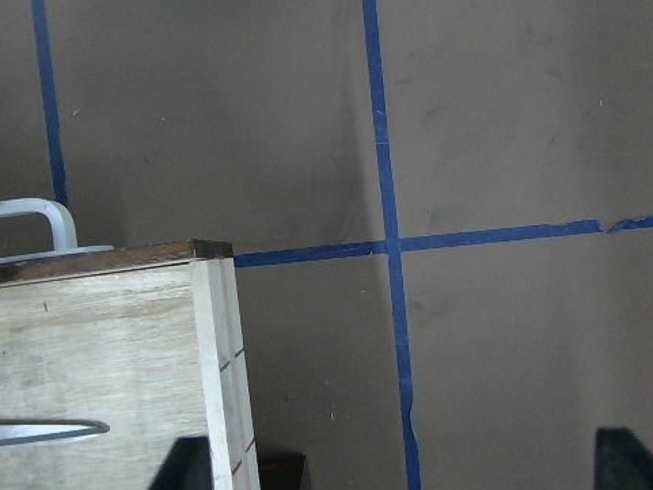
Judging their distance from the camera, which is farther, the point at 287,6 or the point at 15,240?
the point at 15,240

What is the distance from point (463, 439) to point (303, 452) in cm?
12.4

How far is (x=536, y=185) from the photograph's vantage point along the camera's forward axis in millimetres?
460

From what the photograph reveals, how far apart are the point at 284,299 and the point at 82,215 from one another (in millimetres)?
165

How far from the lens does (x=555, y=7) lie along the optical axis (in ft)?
1.454

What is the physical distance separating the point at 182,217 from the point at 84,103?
0.111 meters

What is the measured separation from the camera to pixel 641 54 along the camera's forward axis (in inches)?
17.48

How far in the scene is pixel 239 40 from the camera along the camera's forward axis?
459 mm

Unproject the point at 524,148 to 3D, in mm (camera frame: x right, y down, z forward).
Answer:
(146, -71, 457)

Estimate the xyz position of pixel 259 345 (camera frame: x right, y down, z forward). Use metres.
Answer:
(-0.051, 0.076, 0.487)

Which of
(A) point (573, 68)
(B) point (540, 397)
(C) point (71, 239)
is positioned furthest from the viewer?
(B) point (540, 397)

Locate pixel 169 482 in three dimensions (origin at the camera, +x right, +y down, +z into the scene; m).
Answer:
(-0.031, 0.046, 0.126)

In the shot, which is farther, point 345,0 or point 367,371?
point 367,371

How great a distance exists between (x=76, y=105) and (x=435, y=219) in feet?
0.918

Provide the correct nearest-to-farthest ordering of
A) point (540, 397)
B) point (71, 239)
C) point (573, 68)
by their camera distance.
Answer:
point (71, 239) < point (573, 68) < point (540, 397)

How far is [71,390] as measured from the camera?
1.229 feet

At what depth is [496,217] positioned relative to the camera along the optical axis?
1.525ft

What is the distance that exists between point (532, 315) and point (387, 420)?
136mm

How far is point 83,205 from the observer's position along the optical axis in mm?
481

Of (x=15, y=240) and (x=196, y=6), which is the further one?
(x=15, y=240)

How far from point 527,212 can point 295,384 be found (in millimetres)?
219

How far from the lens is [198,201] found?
0.476 meters

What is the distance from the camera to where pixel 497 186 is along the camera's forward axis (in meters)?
0.462
